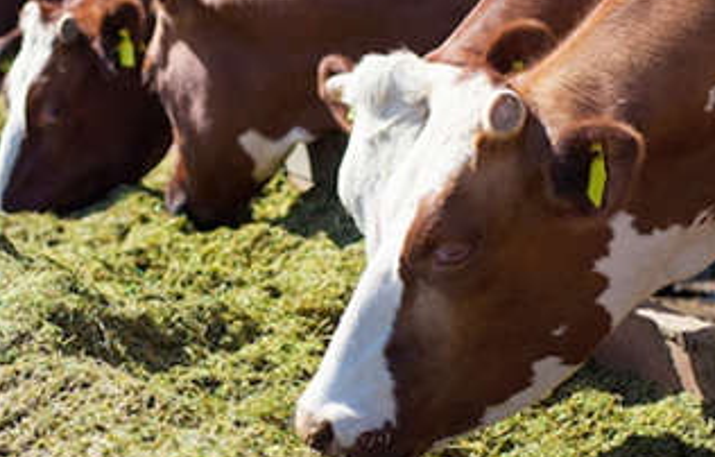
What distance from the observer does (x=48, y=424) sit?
151 inches

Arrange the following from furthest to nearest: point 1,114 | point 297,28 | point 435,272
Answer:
1. point 1,114
2. point 297,28
3. point 435,272

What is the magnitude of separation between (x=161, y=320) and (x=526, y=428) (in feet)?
3.43

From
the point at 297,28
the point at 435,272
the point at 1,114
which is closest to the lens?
the point at 435,272

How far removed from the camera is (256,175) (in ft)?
20.6

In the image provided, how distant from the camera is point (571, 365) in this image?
418cm

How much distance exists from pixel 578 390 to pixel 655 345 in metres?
0.22

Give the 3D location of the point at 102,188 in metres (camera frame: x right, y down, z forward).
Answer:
(-1.01, -0.16, 7.02)

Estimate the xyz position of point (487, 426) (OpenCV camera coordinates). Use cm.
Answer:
(30, 46, 418)

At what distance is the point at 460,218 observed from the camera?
3893 millimetres

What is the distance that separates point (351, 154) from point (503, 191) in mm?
449

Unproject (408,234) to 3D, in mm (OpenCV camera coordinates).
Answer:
(110, 12, 3904)

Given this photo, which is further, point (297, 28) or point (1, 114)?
point (1, 114)

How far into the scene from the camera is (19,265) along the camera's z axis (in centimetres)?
495

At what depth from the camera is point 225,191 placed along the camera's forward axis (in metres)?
6.29

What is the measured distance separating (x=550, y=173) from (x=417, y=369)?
519mm

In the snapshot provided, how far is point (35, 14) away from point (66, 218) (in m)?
1.00

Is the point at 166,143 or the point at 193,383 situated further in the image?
the point at 166,143

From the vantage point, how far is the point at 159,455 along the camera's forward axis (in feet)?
10.8

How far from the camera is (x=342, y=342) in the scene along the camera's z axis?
156 inches

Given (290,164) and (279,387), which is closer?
(279,387)

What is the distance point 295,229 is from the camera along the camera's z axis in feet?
19.9

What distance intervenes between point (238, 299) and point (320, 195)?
3.95 feet
